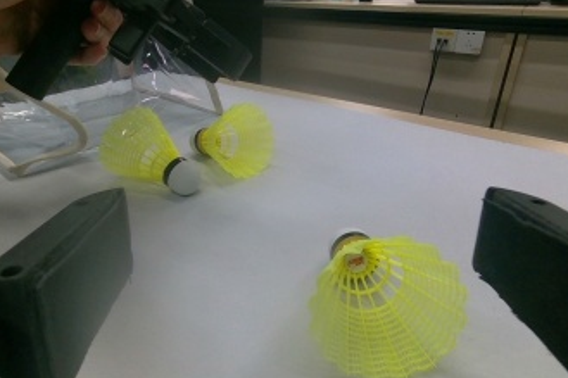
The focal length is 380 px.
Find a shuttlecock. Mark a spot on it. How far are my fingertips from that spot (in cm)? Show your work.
Where the fingertips would meet: pixel (298, 205), depth ≈ 11.2 cm
Shuttlecock: pixel (138, 151), depth ≈ 29.6 cm
Forward = object depth - fingertip depth = 29.6 - 11.2 = 18.4 cm
Right of the fingertips ≈ -11.1 cm
Down from the fingertips ≈ -3.0 cm
Total distance = √(forward² + right² + down²) = √(18.4² + (-11.1)² + (-3.0)²) = 21.7 cm
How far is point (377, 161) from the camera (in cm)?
35.2
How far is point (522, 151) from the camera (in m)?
0.369
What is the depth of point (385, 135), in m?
0.410
